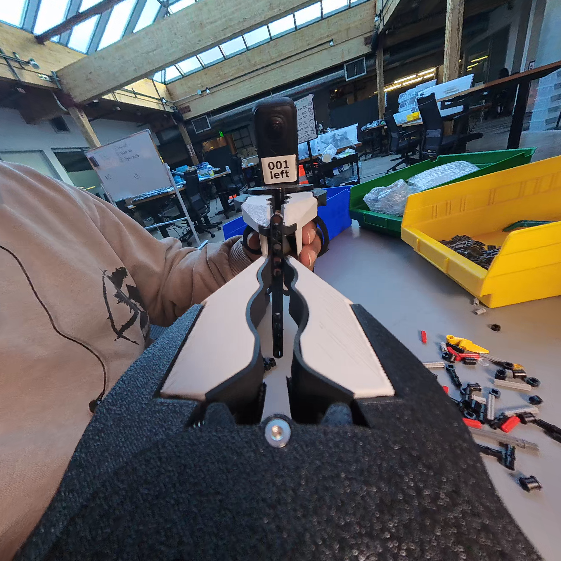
Say which is more distant from the camera: the surface at (216, 234) or the surface at (560, 260). Answer in a sentence.

That would be the surface at (216, 234).

Is the surface at (15, 145) at a shallower depth than the surface at (320, 162)? True or false?

false

The surface at (130, 57) is how far from the camera? Tell me briefly.

Approximately 14.0 ft.

Say the depth of the surface at (22, 107). Tell me briefly.

Approximately 15.3 ft.

Camera-to-surface at (48, 42) range? Tell me briefly.

Depth: 14.4 ft.

Next, the distance between the surface at (130, 57) and the surface at (560, 260). Tell me briefly.

21.1 ft or so.

Give an estimate of the distance between the surface at (320, 162) and the surface at (216, 234). Tell me briefly.

Somewhere around 6.9 ft.

